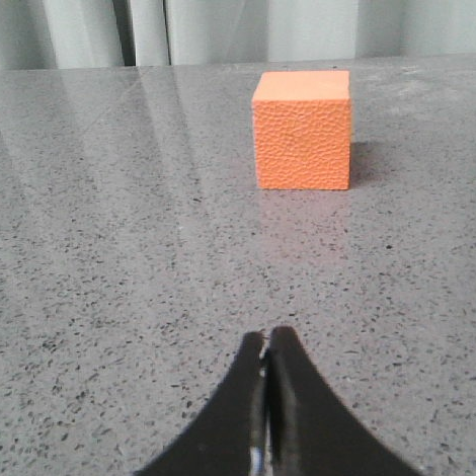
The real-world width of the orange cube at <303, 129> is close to 59 mm.
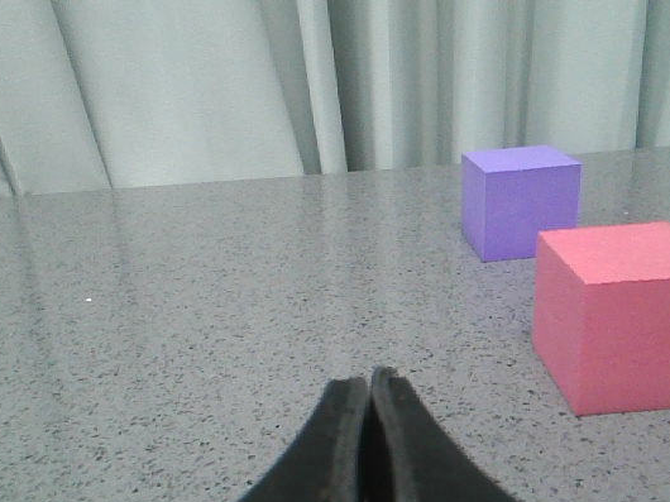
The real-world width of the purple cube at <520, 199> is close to 79 mm.
